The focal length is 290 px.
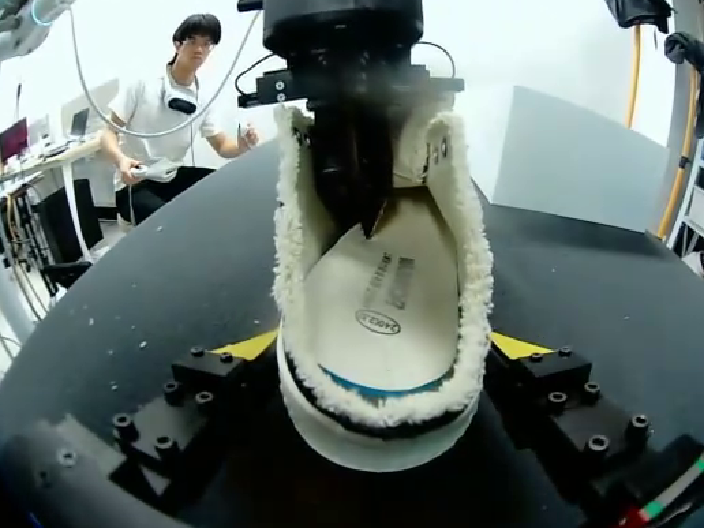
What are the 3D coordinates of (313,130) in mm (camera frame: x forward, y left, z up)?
(154, 24, 77)

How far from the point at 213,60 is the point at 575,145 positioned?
1646mm

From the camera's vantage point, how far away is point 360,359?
0.293ft

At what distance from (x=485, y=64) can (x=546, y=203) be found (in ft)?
4.050

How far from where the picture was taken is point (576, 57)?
2.816ft

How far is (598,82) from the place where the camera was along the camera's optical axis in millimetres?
887

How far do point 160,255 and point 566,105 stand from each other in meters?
0.416

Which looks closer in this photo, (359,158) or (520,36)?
(359,158)

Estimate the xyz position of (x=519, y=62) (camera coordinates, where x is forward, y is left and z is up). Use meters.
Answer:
(0.978, -0.808, 0.992)

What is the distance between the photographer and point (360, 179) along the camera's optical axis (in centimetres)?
16.5

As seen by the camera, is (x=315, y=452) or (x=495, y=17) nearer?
(x=315, y=452)

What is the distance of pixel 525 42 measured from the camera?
908mm

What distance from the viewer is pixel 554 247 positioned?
0.218 meters

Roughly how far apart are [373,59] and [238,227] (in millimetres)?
168

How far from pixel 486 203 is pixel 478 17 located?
1.337 m

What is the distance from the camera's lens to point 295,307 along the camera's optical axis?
8.7 centimetres

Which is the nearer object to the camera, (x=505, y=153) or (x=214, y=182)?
(x=505, y=153)

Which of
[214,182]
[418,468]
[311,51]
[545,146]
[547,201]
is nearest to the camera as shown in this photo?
[418,468]

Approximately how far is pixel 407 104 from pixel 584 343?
0.591 ft

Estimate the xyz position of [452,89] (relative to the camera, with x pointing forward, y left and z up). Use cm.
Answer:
(14.2, -5.9, 10.5)

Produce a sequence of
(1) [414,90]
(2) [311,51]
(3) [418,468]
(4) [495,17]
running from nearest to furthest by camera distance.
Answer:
(3) [418,468], (2) [311,51], (1) [414,90], (4) [495,17]

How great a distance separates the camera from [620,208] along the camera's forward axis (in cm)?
25.7

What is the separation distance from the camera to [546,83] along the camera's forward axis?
100.0 cm
